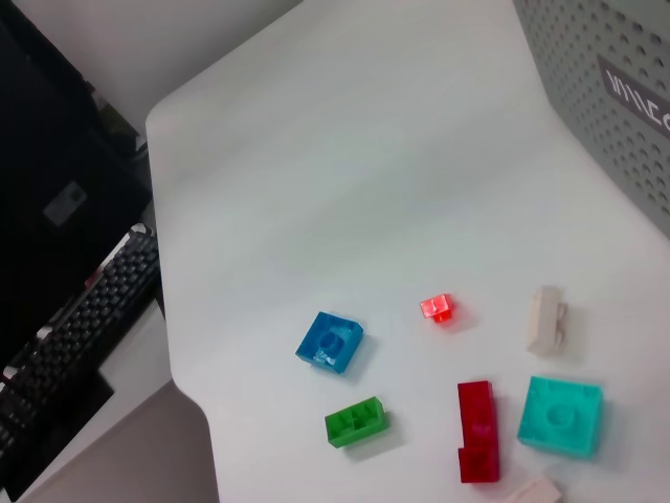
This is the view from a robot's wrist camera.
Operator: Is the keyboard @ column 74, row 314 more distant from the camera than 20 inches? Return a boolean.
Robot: True
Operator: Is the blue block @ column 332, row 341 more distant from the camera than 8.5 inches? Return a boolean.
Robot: True
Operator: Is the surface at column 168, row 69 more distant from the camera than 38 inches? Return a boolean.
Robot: False
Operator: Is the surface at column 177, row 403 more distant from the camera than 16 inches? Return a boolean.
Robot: True
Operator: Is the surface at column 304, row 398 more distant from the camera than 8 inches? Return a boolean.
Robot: True
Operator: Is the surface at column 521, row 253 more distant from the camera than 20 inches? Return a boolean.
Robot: False
